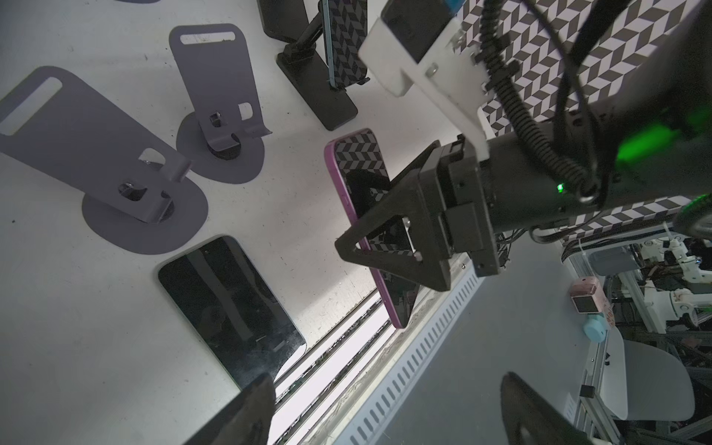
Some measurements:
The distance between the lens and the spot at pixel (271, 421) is 0.092 metres.
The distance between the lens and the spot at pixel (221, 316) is 0.249 metres.
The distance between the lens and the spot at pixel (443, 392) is 0.380 metres.
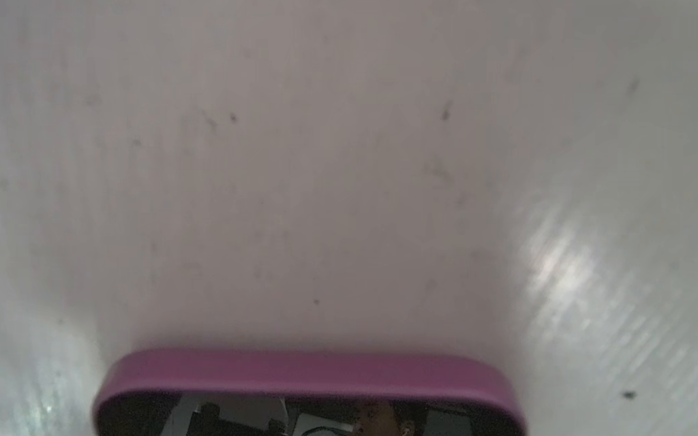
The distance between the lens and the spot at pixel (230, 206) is 0.071 metres.
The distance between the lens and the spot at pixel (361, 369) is 0.081 metres.
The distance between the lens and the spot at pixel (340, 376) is 0.079 metres.
